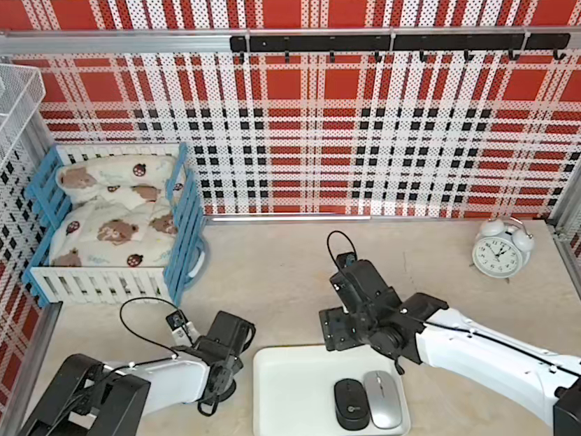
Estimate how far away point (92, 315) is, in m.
1.073
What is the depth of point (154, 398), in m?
0.576
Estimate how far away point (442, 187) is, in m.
1.225
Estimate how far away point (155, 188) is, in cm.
112.9
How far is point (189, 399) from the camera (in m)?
0.669
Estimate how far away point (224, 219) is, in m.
1.301
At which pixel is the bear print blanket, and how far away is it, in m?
(89, 232), 1.088 m
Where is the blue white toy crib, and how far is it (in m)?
(107, 222), 1.091 m
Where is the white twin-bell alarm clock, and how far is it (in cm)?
(502, 250), 106.5 cm
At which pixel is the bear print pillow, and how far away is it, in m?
(145, 178), 1.095 m
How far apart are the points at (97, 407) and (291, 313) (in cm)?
59.3
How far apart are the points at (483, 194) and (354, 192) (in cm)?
30.9
